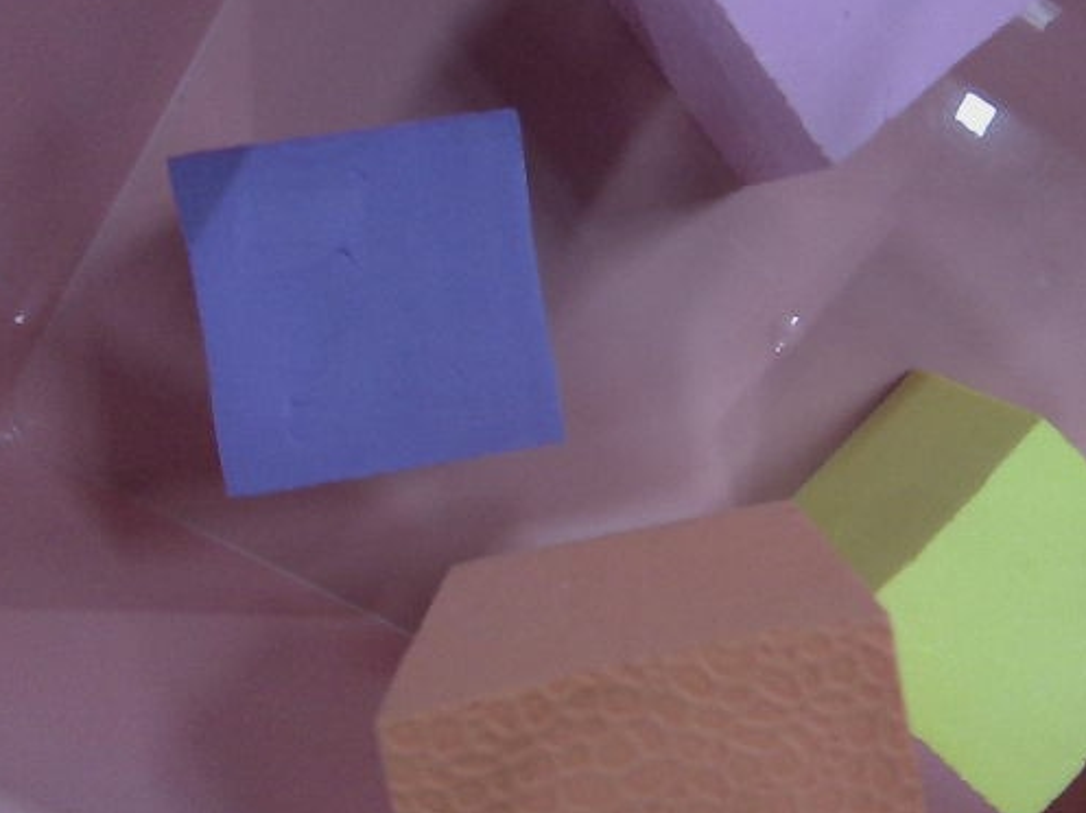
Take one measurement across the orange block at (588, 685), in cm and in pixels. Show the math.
Real size ~ 5.9 cm
Endpoints: (394, 685), (896, 685)
Size in pixels = 896 - 394 = 502 px
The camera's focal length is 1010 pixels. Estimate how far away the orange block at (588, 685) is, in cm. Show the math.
Depth = focal length * real size / size in pixels = 1010 * 5.9 / 502 = 11.9 cm
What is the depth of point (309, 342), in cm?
17.4
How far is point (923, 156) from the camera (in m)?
0.247
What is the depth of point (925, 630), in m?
0.197
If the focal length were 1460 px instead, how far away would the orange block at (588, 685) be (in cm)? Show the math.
Depth = focal length * real size / size in pixels = 1460 * 5.9 / 502 = 17.2 cm
